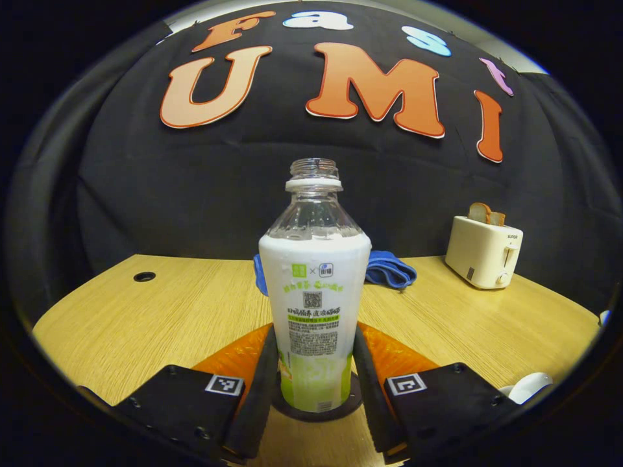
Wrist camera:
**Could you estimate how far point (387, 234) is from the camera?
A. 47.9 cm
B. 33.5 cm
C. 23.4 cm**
A.

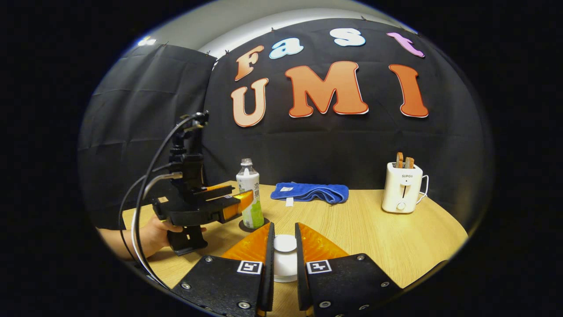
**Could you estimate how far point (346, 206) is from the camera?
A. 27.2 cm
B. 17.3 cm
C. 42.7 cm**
C.

